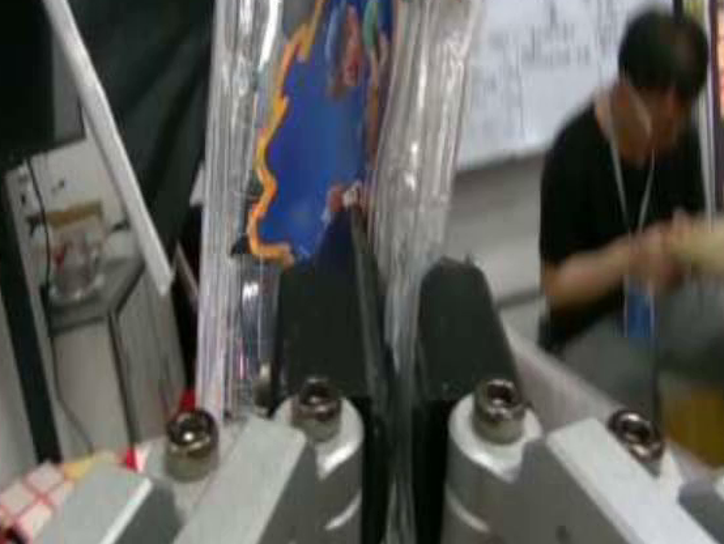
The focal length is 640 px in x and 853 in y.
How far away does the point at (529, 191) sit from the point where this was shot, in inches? Depth: 111.3 in.
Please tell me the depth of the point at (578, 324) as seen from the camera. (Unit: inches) It's 67.1 in away.
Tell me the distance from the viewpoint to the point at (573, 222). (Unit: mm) Somewhere near 1719 mm.
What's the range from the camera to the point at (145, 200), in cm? I'd say 117.4 cm.
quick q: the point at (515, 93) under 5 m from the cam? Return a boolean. true
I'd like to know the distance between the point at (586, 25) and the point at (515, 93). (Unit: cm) I'd say 33.1 cm.
